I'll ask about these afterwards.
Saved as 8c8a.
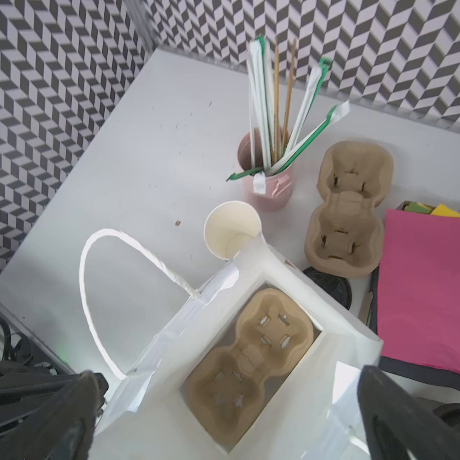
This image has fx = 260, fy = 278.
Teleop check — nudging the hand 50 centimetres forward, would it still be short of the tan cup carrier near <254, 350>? No.
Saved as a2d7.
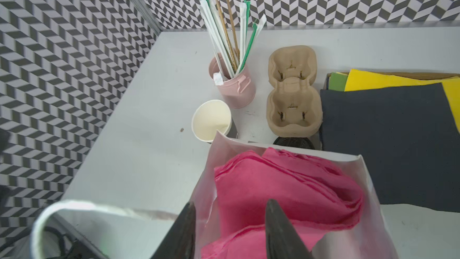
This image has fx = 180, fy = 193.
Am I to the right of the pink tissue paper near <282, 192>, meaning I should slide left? No.
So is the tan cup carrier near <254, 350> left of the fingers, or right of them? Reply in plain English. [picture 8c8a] In the photo, the tan cup carrier near <254, 350> is found to the right of the gripper.
